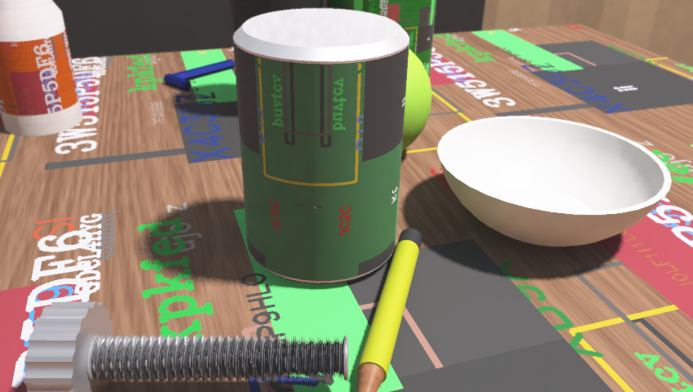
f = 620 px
Q: which of the spot at (405, 140) and the can @ (321, 140) does the camera see from farther away
A: The spot at (405, 140)
Q: Between the marker @ (388, 314) and the hex key @ (195, 73), which is at greater depth?
A: The hex key
Q: Find the depth of the bolt @ (94, 358). In mm, please.
A: ~208 mm
Q: Check whether the distance from the camera to the spot at (405, 132) exceeds 200 mm. True or false?
A: True
Q: How much is the distance from the marker @ (388, 314) to the hex key @ (195, 73)? In mm, please.
A: ~351 mm
Q: In this picture, how far from the camera is the spot at (489, 162)? In mm, please.
A: ~366 mm
